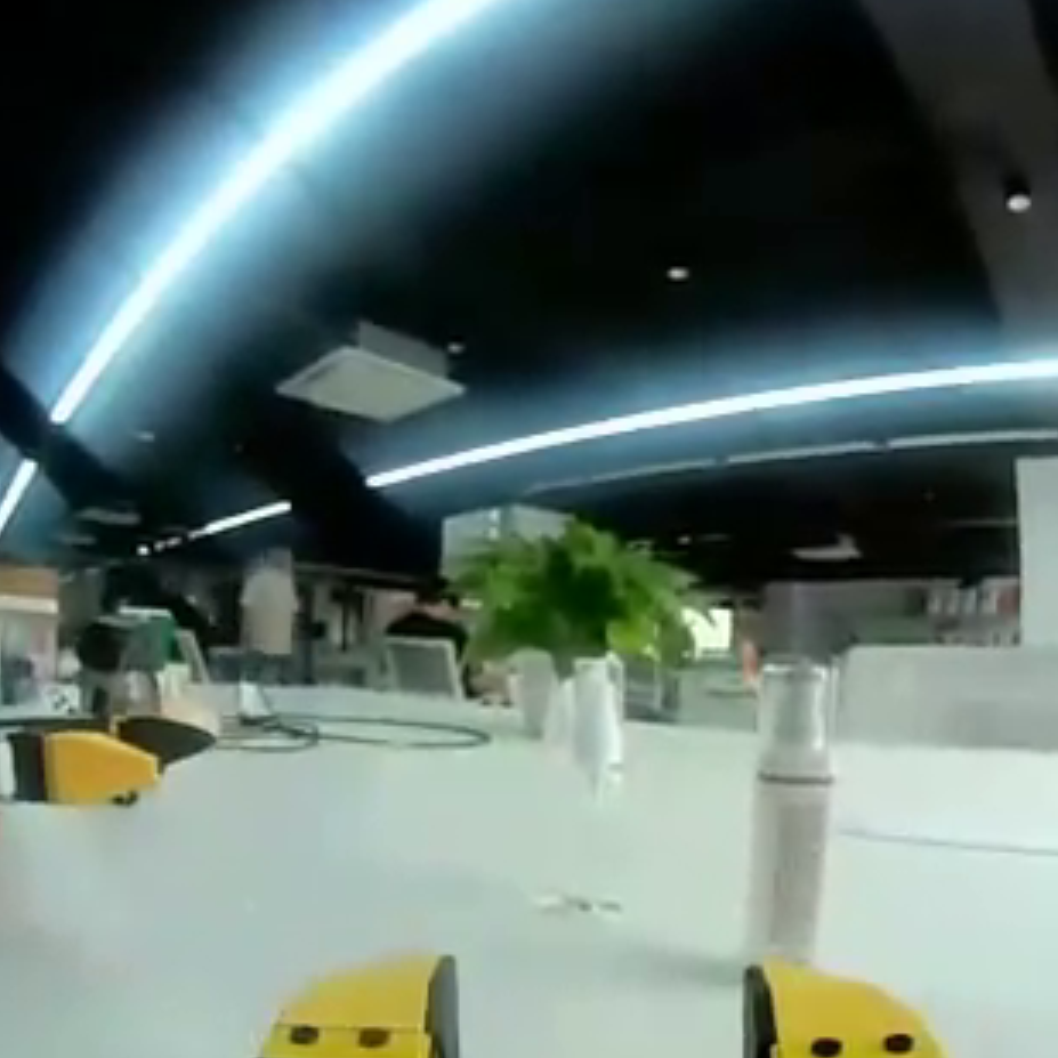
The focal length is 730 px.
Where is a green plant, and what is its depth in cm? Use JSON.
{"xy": [566, 597], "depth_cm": 96.4}
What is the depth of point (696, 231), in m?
2.820
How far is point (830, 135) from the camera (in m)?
2.172
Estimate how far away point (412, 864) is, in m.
0.390
